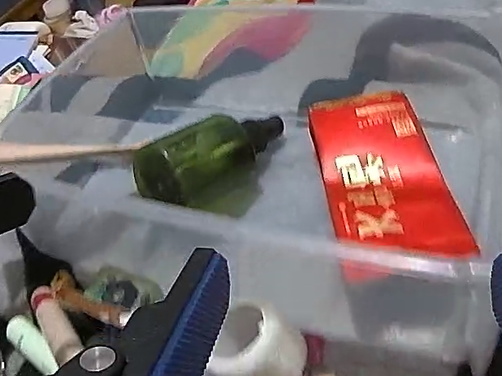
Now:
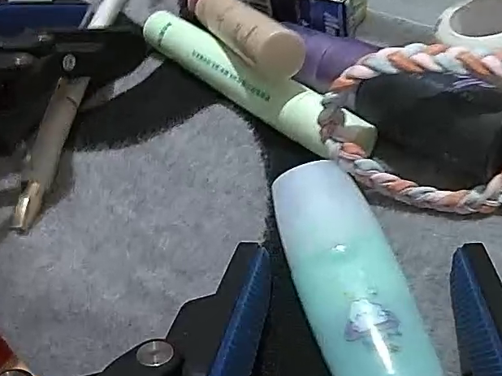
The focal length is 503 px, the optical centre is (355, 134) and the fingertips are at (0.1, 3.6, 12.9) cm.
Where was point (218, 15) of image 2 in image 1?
[49, 327]
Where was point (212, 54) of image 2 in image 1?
[48, 362]
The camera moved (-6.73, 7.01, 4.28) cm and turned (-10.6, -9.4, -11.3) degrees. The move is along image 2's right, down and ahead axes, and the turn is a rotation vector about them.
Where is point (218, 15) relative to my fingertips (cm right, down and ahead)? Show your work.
Match in image 1: (49, 327)
Lens distortion: too large to triangulate
Estimated depth ≈ 16.5 cm
Right of the camera ≈ -4.7 cm
Down from the camera ≈ -4.1 cm
From the fingertips = (right, down, depth) - fingertips = (-4.7, -4.1, 16.5) - (0.1, 3.6, 12.9) = (-4.8, -7.7, 3.6) cm
Between the fingers? no
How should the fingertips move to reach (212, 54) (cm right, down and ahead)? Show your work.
Match in image 1: (48, 362)
Lens distortion: too large to triangulate
Estimated depth ≈ 16.6 cm
Right of the camera ≈ -4.9 cm
Down from the camera ≈ -2.8 cm
From the fingertips = (right, down, depth) - fingertips = (-4.9, -2.8, 16.6) - (0.1, 3.6, 12.9) = (-5.0, -6.4, 3.7) cm
Between the fingers? no
